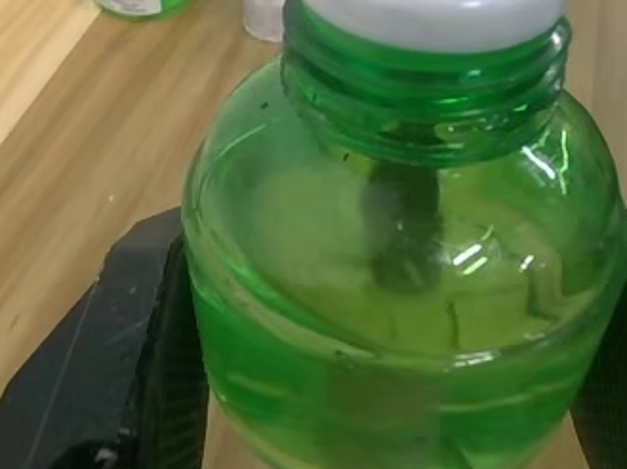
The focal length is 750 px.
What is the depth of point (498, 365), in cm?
6.6
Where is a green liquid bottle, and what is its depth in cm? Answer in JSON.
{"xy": [404, 218], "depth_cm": 6.3}
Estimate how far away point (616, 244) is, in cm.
6.9
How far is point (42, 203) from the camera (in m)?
0.255
